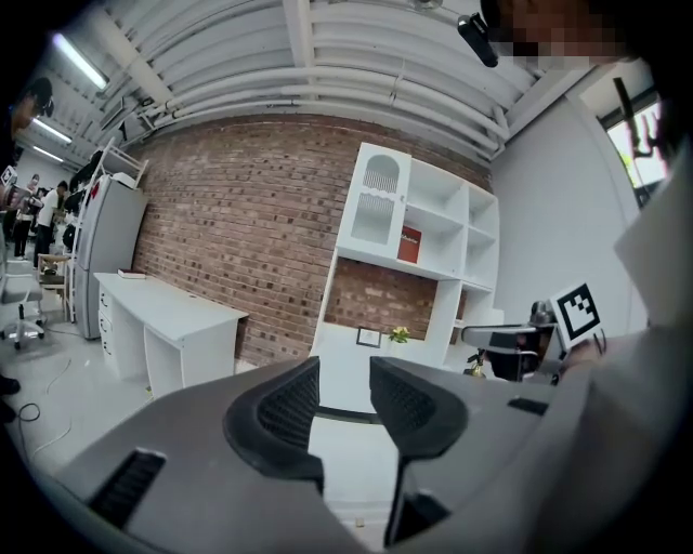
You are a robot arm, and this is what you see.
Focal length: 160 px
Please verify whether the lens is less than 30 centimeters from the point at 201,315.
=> no
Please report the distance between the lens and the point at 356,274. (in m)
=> 1.083 meters
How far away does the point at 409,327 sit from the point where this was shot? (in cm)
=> 108.4 centimeters
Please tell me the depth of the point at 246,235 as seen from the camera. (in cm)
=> 106.9 centimeters
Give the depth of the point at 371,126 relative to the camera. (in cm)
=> 116.3 centimeters
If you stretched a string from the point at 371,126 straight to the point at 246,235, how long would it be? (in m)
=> 1.434 meters
